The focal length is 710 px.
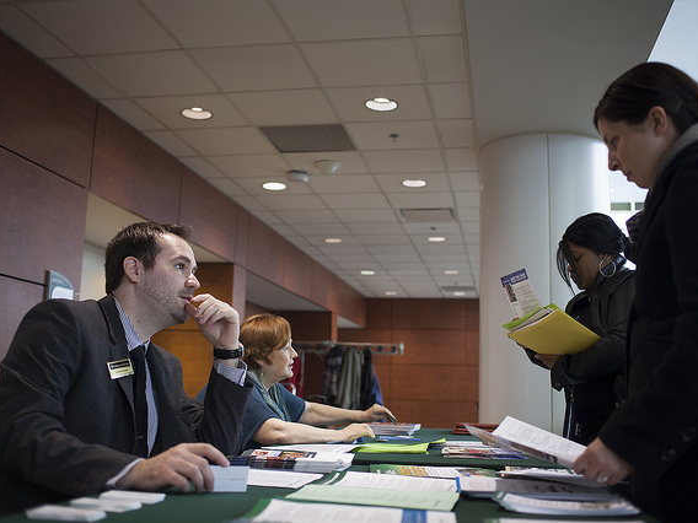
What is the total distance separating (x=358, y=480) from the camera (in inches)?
61.6

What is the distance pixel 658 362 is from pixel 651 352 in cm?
2

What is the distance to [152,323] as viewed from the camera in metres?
2.17

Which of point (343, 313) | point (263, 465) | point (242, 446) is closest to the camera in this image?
point (263, 465)

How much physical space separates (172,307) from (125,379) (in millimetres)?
391

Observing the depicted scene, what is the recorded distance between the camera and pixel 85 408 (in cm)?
175

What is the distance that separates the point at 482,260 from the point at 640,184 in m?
3.87

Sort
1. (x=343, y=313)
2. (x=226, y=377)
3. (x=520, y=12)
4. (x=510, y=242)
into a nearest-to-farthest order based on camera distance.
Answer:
(x=226, y=377) → (x=520, y=12) → (x=510, y=242) → (x=343, y=313)

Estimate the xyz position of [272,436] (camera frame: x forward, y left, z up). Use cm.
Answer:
(272, 30, -68)

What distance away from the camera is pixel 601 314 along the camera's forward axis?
250 centimetres

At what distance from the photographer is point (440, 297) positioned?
14673 millimetres

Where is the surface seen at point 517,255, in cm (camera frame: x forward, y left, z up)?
(498, -119, 4)

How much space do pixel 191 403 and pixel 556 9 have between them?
99.5 inches

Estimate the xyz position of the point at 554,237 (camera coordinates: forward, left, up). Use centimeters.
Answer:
(492, -144, 17)

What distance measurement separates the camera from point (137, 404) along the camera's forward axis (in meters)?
1.88

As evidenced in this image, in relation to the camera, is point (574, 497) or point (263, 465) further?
point (263, 465)

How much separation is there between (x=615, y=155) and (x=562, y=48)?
258 centimetres

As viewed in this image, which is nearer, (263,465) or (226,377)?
(263,465)

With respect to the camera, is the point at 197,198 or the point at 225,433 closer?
the point at 225,433

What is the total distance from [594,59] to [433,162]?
227cm

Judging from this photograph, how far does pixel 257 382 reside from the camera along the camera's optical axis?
3.28m

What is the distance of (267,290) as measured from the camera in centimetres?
965

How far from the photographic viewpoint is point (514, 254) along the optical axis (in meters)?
4.99
